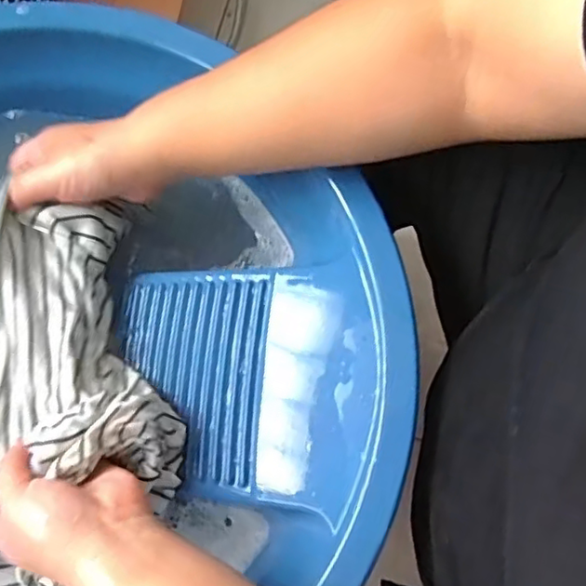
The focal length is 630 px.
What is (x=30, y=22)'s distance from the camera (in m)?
0.43

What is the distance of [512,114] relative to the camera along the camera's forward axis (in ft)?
1.02

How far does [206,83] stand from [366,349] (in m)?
0.19

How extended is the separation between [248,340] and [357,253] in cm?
9.3

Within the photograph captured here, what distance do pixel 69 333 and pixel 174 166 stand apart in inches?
5.17

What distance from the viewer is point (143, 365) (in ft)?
1.44

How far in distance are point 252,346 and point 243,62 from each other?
0.587ft

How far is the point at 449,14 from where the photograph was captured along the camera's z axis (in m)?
0.30

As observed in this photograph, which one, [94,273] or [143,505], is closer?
[143,505]

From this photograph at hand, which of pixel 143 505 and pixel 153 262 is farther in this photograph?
pixel 153 262

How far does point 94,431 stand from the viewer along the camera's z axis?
0.35 metres

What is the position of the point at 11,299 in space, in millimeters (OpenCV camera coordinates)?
(-189, 4, 403)

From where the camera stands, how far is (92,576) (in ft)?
0.98

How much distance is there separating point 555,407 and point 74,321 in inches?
11.83

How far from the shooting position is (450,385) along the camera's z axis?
1.259ft

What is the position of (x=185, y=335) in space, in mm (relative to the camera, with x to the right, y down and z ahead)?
(-78, 30, 438)

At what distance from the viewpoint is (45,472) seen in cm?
33.7

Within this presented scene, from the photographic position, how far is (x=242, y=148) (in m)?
0.38

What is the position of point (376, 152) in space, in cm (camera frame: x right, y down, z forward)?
(4.6, -8.0, 36.5)

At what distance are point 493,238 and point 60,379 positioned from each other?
29.5cm
